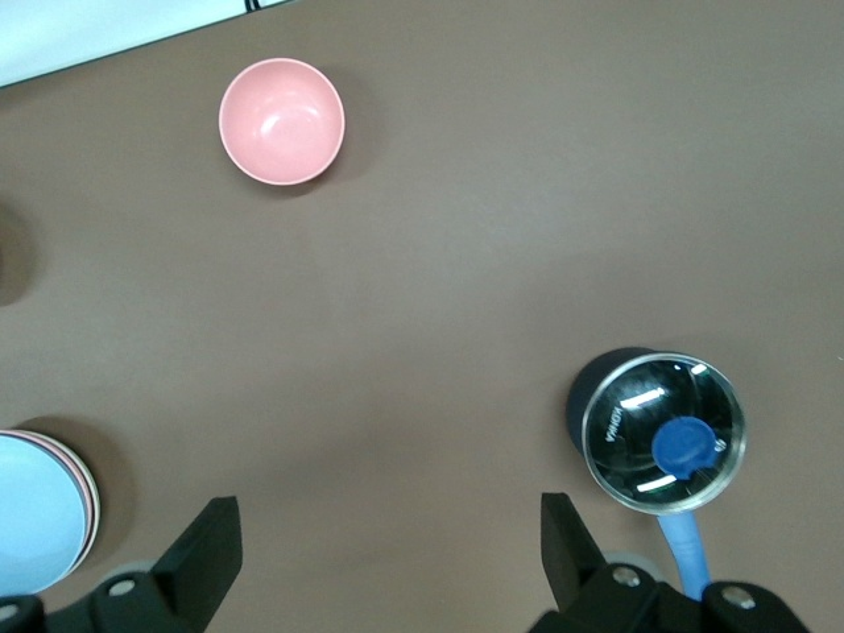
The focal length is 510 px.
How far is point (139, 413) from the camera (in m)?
0.630
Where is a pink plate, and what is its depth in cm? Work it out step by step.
Location: (282, 119)
Opposite edges: (219, 121), (344, 121)
Span in pixels = 344 - 219 = 125 px
Actual span: about 13.8 cm
Depth = focal length * actual span / span in pixels = 510 * 13.8 / 125 = 56.3 cm
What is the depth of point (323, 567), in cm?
63.9
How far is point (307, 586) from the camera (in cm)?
64.1
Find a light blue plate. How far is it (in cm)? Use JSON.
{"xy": [42, 504], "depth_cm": 59.4}
